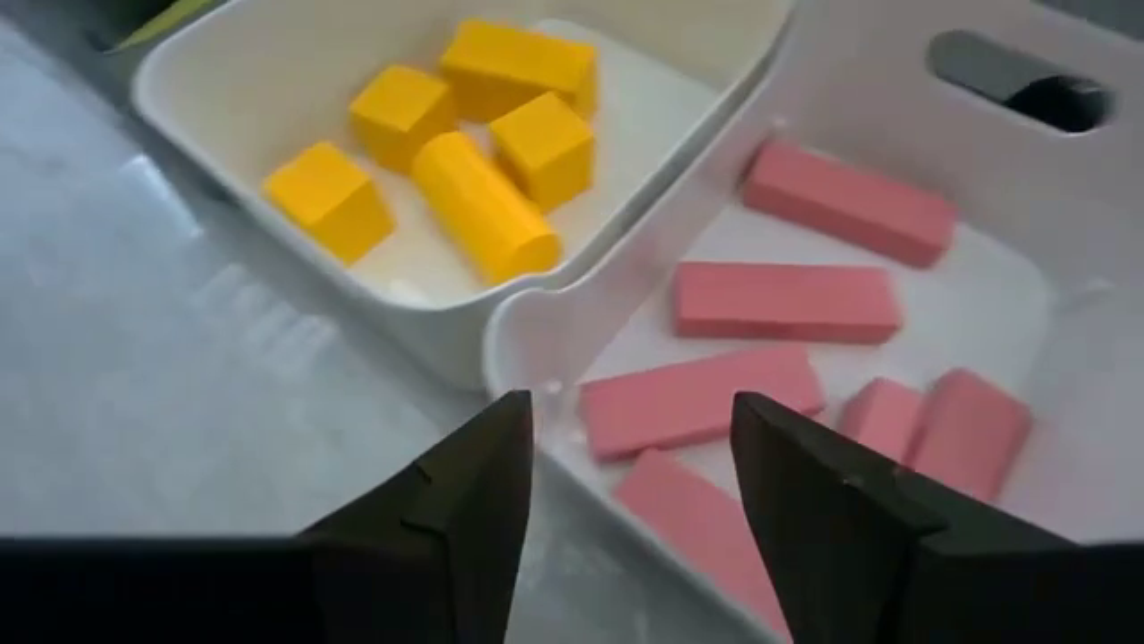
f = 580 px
- If a horizontal line sweeps down the photo from its top edge, which would it touch first, the pink block at column 848, row 203 or the pink bar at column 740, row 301? Answer in JSON.
- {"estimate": "the pink block"}
- Measuring distance in pixels from the image's bottom edge, which of the pink bar or the pink block at column 848, row 203 is closer? Answer in JSON.
- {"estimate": "the pink bar"}
